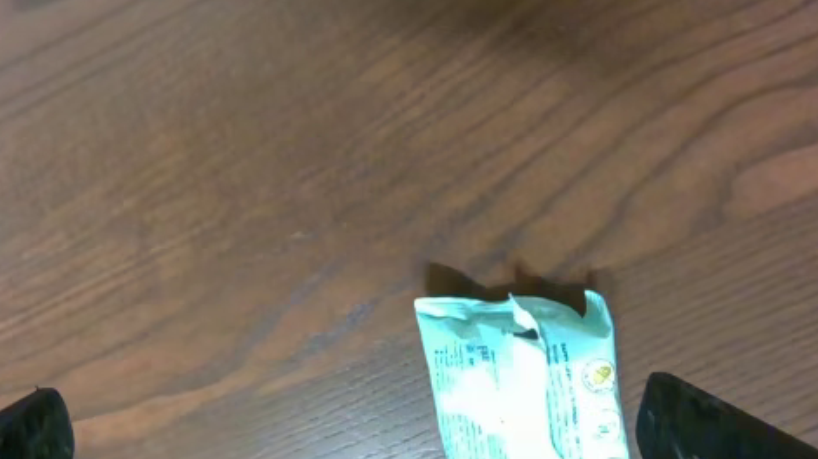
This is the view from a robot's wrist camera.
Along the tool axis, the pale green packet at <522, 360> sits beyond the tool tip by 10.5cm.
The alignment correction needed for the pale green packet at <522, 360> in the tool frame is 6.9cm to the right and 6.7cm down.
